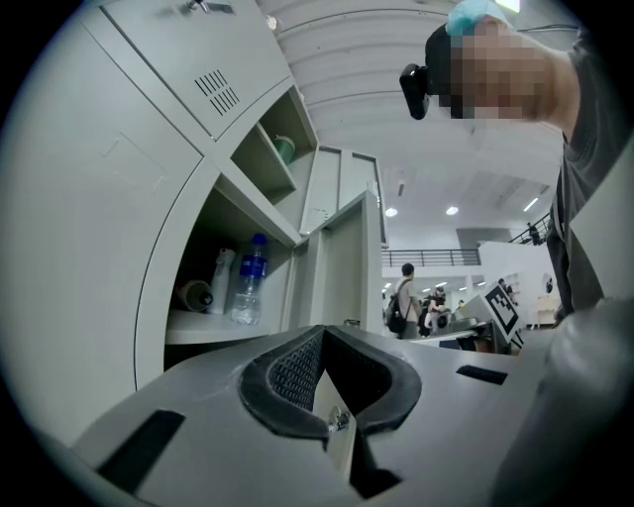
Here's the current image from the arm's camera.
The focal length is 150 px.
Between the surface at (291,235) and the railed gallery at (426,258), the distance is 672.6cm.
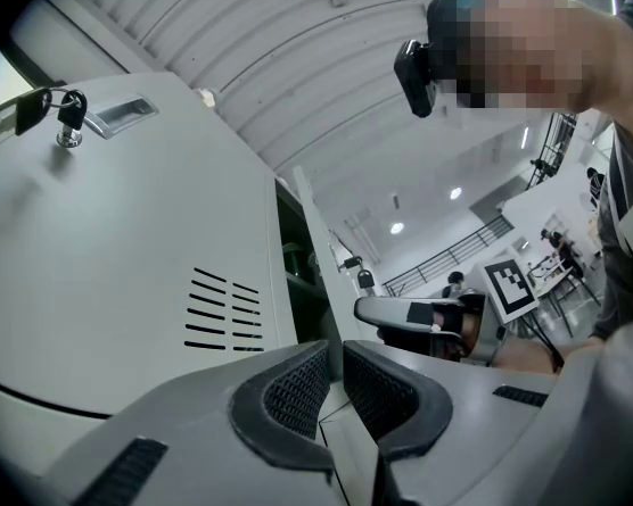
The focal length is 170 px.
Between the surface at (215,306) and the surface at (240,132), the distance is 145.2cm.
